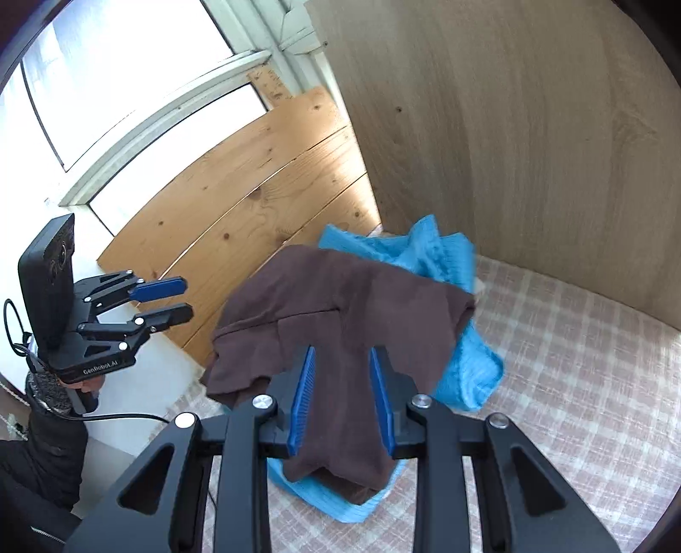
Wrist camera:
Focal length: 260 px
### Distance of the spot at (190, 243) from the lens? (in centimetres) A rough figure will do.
Somewhere near 30 cm.

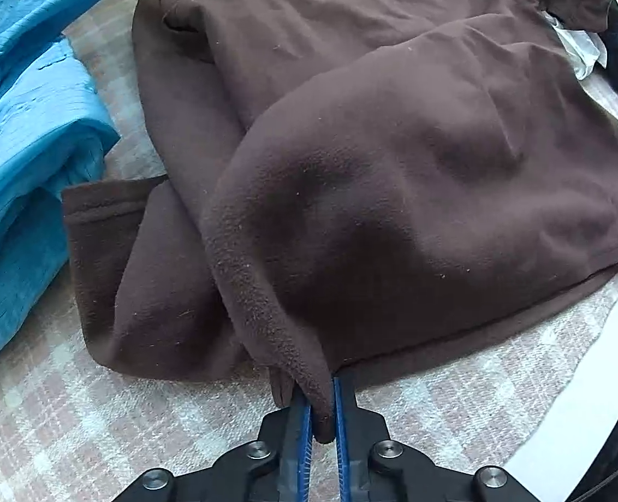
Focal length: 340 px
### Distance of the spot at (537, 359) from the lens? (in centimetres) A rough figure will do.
Somewhere near 16 cm.

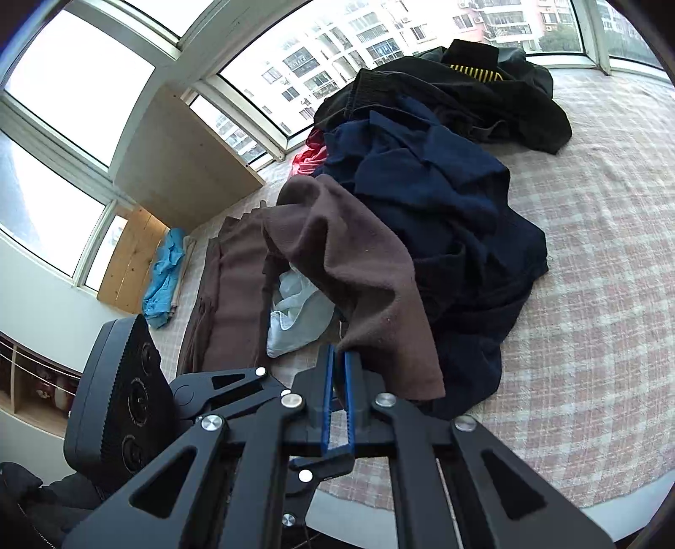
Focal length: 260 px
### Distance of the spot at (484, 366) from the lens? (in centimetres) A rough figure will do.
Somewhere near 19 cm.

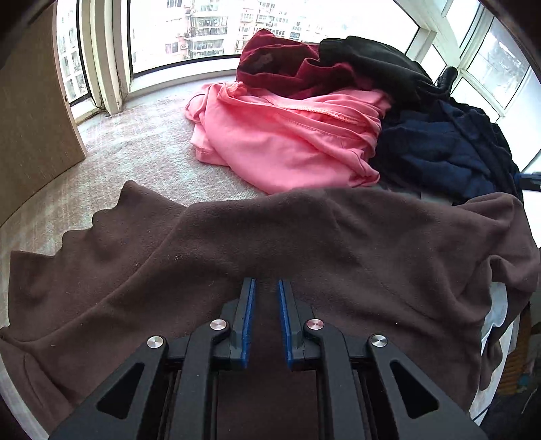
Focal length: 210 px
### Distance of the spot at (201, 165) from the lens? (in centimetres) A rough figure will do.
Somewhere near 17 cm.

